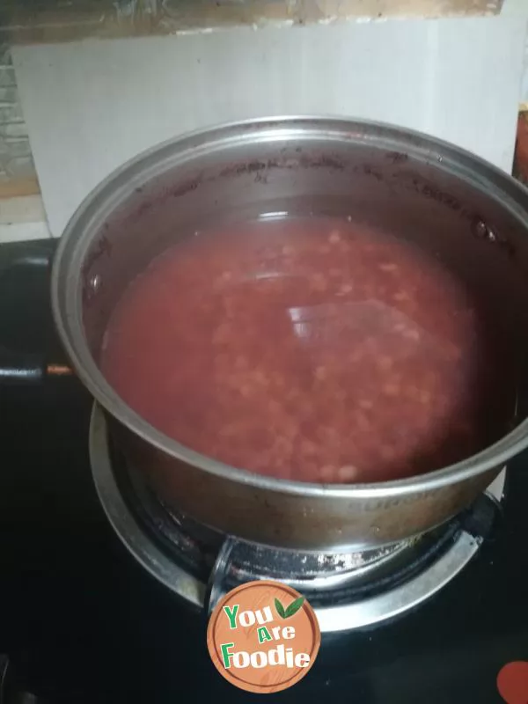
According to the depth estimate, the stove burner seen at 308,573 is 558 mm from the camera.
